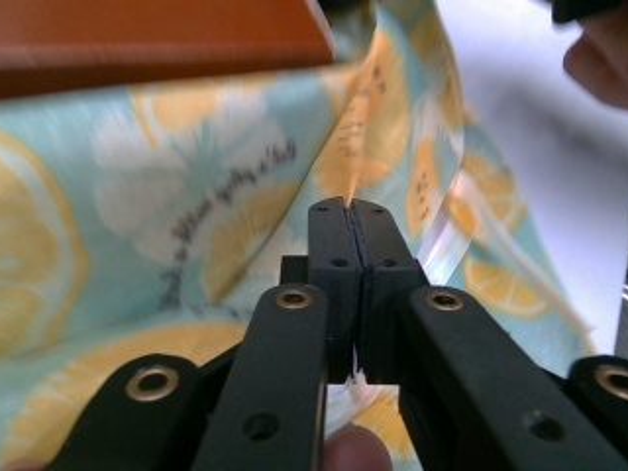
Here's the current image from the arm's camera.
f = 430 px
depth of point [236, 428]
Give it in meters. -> 0.049 m
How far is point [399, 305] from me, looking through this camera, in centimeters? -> 8.1 cm
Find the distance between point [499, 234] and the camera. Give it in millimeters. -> 163 mm
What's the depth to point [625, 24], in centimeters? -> 14.0 cm
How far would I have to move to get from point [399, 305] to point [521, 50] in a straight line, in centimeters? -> 19.9 cm
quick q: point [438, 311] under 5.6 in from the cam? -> yes
